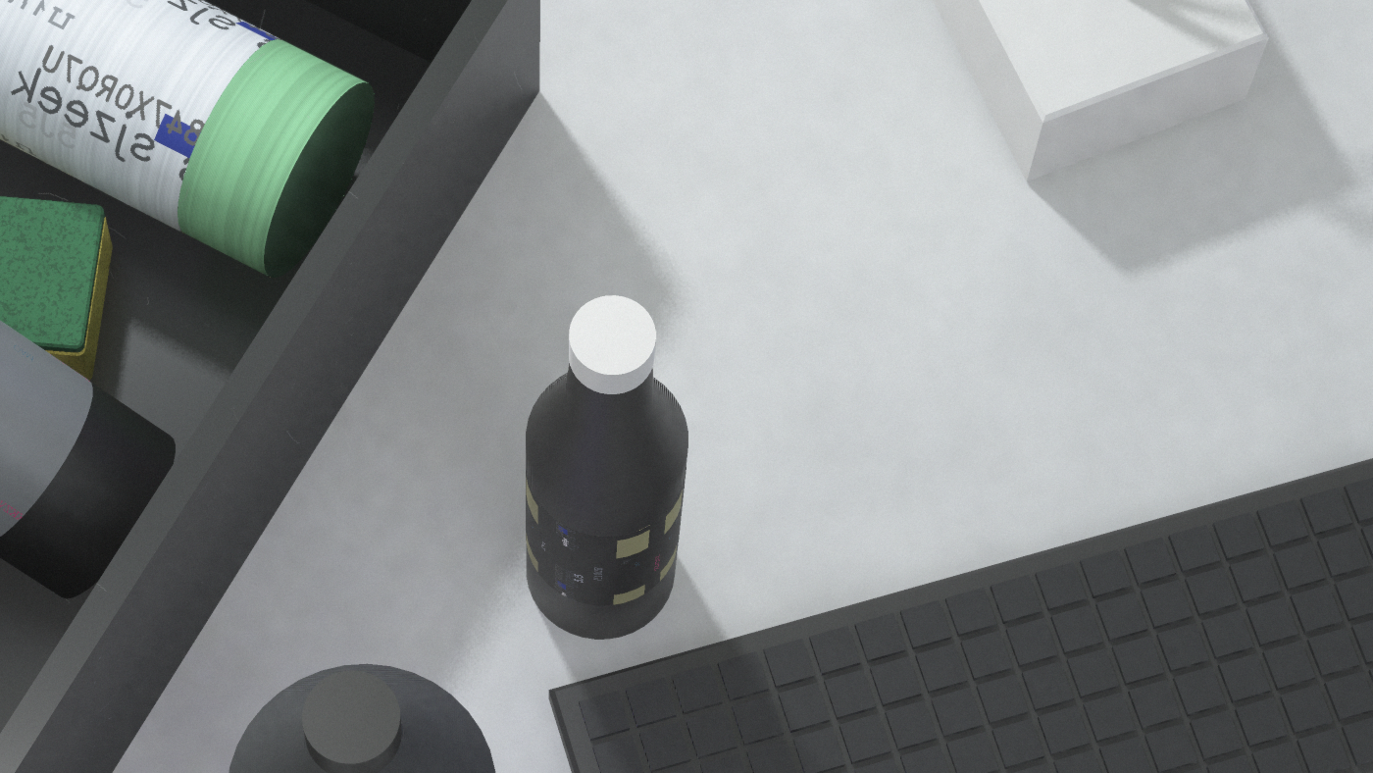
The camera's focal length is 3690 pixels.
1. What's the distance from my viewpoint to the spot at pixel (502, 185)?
Estimated at 1.5 m.
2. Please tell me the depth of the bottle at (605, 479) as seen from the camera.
The camera is 1.3 m from the bottle at (605, 479).
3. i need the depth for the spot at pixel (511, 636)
1.5 m.
